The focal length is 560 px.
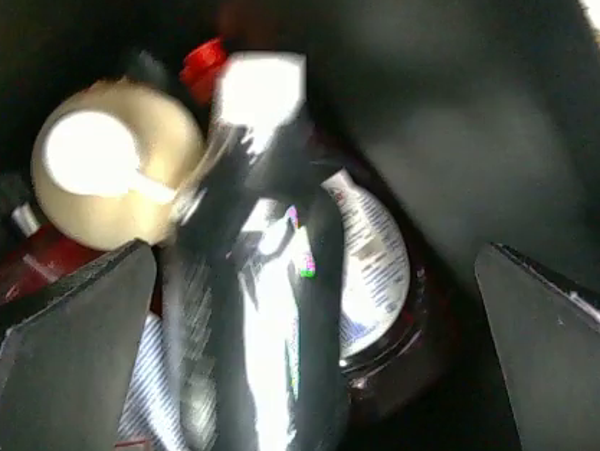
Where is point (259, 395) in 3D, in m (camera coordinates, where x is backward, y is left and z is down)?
(-0.214, 0.015, 0.063)

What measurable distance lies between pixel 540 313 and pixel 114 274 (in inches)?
3.53

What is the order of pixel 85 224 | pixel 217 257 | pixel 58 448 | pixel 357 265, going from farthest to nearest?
pixel 357 265
pixel 85 224
pixel 217 257
pixel 58 448

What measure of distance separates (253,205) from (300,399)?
76mm

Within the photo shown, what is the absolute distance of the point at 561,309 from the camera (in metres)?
0.101

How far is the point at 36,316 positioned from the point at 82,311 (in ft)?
0.042

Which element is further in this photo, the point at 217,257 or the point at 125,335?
the point at 217,257

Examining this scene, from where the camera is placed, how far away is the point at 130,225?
249 mm

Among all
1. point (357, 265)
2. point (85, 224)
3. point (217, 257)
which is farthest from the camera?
point (357, 265)

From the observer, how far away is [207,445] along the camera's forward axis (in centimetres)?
21.9

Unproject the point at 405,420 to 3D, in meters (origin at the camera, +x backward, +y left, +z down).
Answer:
(-0.284, -0.053, 0.096)

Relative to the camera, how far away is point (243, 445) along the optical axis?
21.6 centimetres

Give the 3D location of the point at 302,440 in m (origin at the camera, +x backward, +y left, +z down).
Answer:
(-0.221, -0.001, 0.082)

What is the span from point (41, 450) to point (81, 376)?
0.016 meters

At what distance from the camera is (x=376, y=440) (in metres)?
0.285

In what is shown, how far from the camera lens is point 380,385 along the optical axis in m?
0.289

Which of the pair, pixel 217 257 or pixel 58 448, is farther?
pixel 217 257

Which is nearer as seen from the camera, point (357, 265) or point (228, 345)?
point (228, 345)

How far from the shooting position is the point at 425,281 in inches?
11.48

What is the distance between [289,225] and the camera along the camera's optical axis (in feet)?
0.704

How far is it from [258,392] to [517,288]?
12.0 centimetres

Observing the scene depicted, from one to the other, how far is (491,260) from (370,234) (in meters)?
0.142

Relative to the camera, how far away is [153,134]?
0.774ft
